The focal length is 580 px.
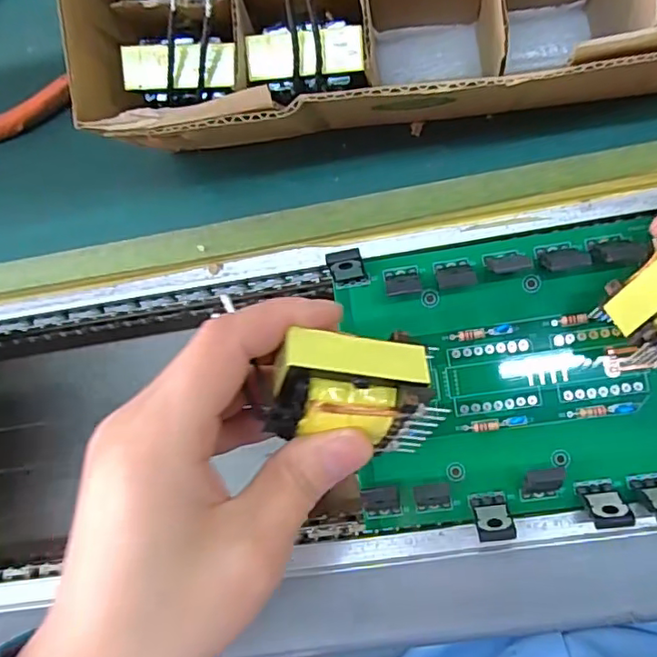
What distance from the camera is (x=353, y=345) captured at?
18.9 cm

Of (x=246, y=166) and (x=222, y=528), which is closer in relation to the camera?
(x=222, y=528)

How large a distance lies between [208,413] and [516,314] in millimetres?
156

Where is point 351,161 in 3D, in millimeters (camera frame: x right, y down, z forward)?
(11, -78, 270)

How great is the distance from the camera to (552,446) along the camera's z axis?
25.1 cm

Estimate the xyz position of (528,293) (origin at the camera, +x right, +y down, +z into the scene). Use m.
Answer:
(0.091, -0.016, 0.260)

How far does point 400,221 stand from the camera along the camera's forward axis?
262 mm

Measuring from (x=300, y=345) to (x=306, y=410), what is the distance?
0.02 m

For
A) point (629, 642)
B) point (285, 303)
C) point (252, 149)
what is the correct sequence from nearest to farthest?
point (285, 303), point (252, 149), point (629, 642)

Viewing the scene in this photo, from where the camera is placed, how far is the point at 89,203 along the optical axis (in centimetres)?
30.7

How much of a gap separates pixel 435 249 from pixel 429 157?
0.04 metres

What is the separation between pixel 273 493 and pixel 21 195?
0.770 ft

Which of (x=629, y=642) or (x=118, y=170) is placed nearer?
(x=118, y=170)

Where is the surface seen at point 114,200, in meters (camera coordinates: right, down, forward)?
(-0.109, -0.065, 0.302)

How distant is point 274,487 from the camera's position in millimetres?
175

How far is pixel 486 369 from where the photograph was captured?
0.26m

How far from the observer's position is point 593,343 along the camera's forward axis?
0.25 m

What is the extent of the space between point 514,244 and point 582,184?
0.04 meters

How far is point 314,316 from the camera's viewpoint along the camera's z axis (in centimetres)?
18.6

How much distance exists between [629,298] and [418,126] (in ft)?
0.40

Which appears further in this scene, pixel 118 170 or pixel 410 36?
pixel 118 170

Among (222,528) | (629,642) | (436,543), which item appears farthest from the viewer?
(629,642)

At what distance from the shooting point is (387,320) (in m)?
0.27
